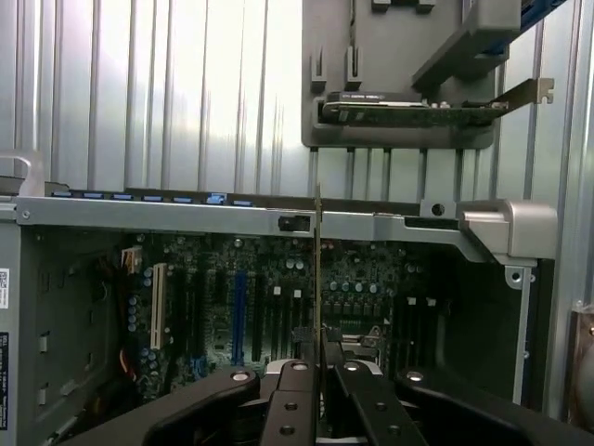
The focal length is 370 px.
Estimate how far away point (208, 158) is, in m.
0.390
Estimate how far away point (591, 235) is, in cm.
40.6
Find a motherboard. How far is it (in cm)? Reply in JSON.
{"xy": [215, 301], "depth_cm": 38.0}
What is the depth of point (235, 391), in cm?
9.3
